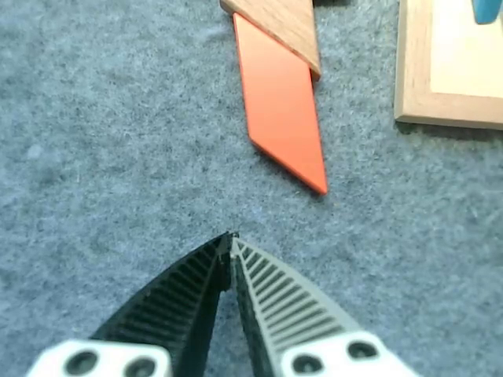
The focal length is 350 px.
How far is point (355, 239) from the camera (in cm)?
13.4
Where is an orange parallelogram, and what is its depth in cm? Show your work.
Position in the image: (280, 106)
Opposite edges: (245, 108), (314, 98)
Size in pixels = sqrt((314 - 245)^2 + (108 - 98)^2) = 70 px
True size ≈ 2.5 cm
Distance from the camera = focal length * true size / size in pixels = 350 * 2.5 / 70 = 12.5 cm
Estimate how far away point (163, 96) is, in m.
0.138
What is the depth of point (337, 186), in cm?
13.5
